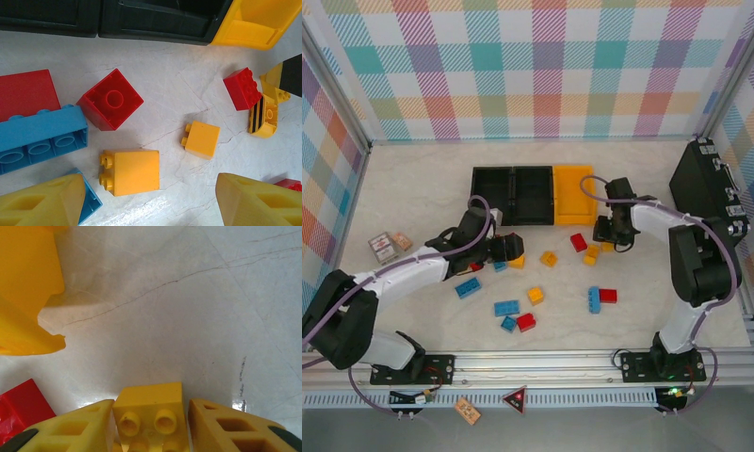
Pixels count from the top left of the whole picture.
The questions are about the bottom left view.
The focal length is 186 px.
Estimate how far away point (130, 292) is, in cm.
9.0
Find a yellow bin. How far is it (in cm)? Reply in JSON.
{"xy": [23, 287], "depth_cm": 6.4}
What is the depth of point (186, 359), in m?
0.09
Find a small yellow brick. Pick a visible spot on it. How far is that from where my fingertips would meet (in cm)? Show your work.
Where the fingertips would meet: pixel (151, 409), depth ≈ 9.3 cm
Small yellow brick: pixel (151, 407), depth ≈ 7.8 cm
Ahead = object depth - fingertip depth = 7.8 - 9.3 = -1.5 cm
Right of the fingertips ≈ 0.0 cm
Down from the fingertips ≈ -0.7 cm
Distance = √(ahead² + right² + down²) = √((-1.5)² + 0.0² + (-0.7)²) = 1.7 cm
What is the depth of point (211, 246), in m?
0.08
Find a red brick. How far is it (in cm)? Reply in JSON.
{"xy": [21, 407], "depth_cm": 9.8}
